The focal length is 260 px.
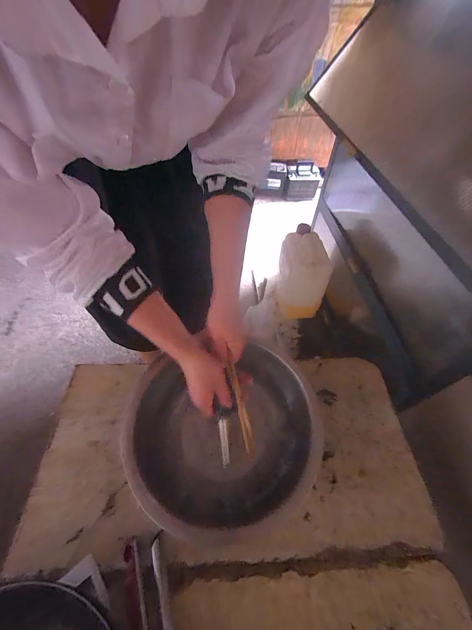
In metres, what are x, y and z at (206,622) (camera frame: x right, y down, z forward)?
(-0.040, 0.427, 0.355)

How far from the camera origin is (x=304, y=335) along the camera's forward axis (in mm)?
1217

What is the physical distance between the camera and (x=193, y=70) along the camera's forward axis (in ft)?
0.729

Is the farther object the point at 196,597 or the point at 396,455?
the point at 396,455

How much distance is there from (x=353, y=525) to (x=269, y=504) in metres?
0.149

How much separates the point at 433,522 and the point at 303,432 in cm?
25.4

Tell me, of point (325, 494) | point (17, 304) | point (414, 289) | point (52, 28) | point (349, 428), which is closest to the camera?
point (52, 28)

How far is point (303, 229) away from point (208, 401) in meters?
0.884

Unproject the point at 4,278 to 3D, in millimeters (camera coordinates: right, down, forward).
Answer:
(-1219, -190, 1345)

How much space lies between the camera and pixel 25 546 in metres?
0.388

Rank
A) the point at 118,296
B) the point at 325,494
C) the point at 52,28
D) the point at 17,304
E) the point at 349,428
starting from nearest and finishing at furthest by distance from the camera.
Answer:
the point at 52,28 < the point at 118,296 < the point at 325,494 < the point at 349,428 < the point at 17,304

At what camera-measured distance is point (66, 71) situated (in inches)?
6.57

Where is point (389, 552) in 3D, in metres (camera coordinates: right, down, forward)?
(0.242, 0.374, 0.403)

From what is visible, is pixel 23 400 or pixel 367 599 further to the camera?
pixel 23 400

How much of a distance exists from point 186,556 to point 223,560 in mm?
58

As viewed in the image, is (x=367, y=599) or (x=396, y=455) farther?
(x=396, y=455)

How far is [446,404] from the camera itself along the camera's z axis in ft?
1.732

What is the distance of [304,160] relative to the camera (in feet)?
5.709

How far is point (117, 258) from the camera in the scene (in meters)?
0.342

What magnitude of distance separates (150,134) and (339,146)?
1.019m

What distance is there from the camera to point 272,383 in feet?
1.735

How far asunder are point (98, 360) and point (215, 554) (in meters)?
0.944

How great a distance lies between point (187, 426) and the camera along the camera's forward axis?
49.1 centimetres
